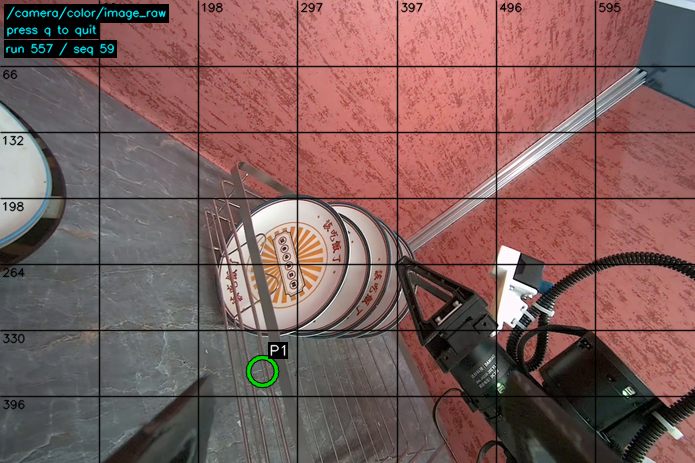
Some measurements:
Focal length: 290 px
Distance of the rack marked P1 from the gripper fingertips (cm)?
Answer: That's about 33 centimeters.
